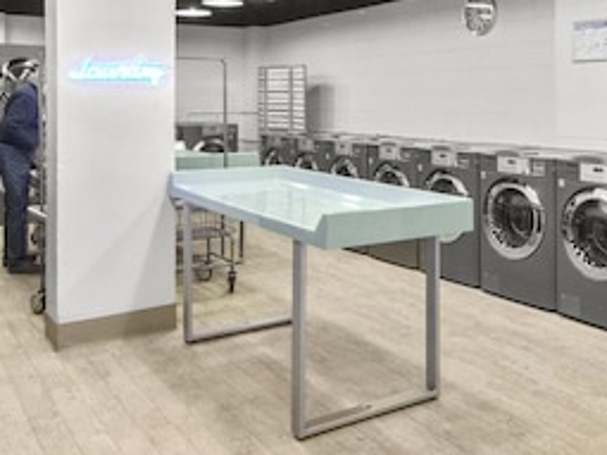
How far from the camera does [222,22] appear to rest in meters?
11.2

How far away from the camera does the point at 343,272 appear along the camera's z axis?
262 inches

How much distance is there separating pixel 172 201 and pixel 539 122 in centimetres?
357

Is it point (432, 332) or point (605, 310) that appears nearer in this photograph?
point (432, 332)

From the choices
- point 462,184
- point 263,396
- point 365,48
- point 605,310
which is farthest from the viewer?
point 365,48

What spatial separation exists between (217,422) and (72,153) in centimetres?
194

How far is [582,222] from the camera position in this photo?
5.09 metres

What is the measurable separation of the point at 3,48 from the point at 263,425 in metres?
7.16

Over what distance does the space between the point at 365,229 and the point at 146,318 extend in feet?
7.36

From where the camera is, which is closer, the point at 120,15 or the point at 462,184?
the point at 120,15

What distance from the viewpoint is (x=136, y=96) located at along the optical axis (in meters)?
4.71

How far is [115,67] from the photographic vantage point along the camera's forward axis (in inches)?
182

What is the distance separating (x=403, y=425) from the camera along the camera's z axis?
3624 millimetres

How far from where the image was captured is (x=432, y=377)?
12.8 ft

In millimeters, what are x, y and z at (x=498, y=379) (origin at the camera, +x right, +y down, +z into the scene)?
(1095, 829, 4124)

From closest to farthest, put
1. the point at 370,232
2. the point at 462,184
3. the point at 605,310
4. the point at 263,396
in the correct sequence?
1. the point at 370,232
2. the point at 263,396
3. the point at 605,310
4. the point at 462,184

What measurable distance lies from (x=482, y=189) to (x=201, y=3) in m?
5.18

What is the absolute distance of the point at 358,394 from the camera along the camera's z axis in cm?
401

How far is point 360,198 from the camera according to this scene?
13.3 feet

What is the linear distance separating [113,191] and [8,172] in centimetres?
246

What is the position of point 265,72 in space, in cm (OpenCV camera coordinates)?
(-56, -235, 1082)

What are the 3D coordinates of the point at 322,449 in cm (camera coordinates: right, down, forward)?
(10, 97, 341)

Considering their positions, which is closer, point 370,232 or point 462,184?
point 370,232
